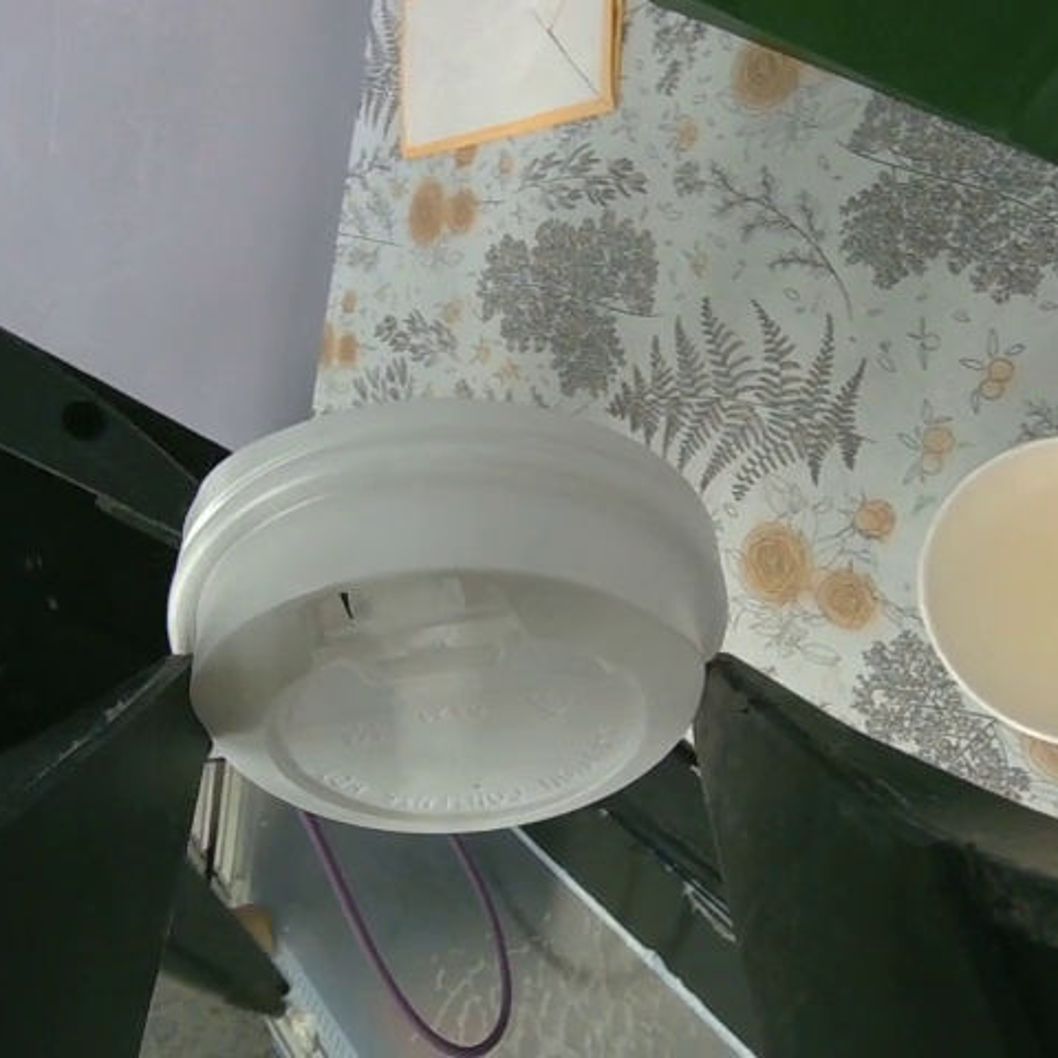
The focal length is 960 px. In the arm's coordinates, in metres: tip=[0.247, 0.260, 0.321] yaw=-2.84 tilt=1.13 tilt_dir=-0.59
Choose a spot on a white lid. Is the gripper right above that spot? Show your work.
White lid: at (450, 594)
Spot straight below the gripper: (451, 657)
Gap right in the picture ~ 0.023 m
Gap up in the picture ~ 0.014 m
Picture right, in the arm's axes = (cos(yaw), sin(yaw)) = (cos(-2.84), sin(-2.84)) = (-0.955, -0.297)
Picture up, in the arm's axes = (-sin(yaw), cos(yaw)) = (0.297, -0.955)
Move = gap right * picture right + gap up * picture up = 0.023 * (-0.955, -0.297) + 0.014 * (0.297, -0.955) = (-0.018, -0.020) m
Target = tip + move = (0.247, 0.260) + (-0.018, -0.020) = (0.229, 0.240) m
Distance to move = sqrt((-0.018)**2 + (-0.020)**2) = 0.027 m
Lined up (within 0.02 m)? 0.027 >= 0.02, so no
